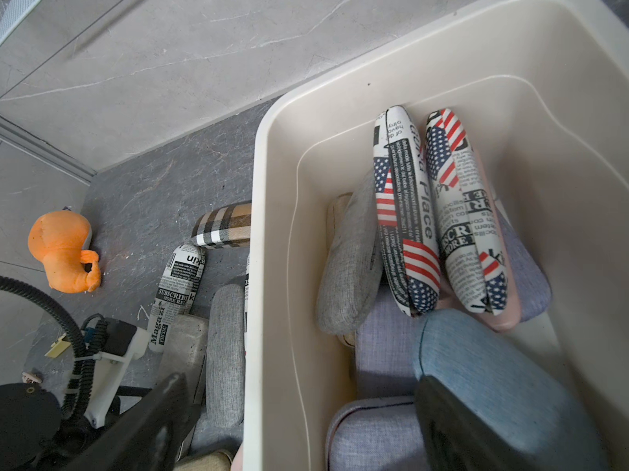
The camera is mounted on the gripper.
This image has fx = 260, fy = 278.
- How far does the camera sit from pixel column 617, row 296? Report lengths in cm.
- Roughly 16.3 cm
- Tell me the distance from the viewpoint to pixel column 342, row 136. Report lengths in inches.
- Roughly 10.3 in
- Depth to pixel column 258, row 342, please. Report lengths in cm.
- Roughly 16.1 cm
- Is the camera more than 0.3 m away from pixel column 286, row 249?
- No
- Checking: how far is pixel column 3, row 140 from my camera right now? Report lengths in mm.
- Roughly 621 mm
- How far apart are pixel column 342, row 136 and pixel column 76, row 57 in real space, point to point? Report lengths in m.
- Roughly 0.581 m
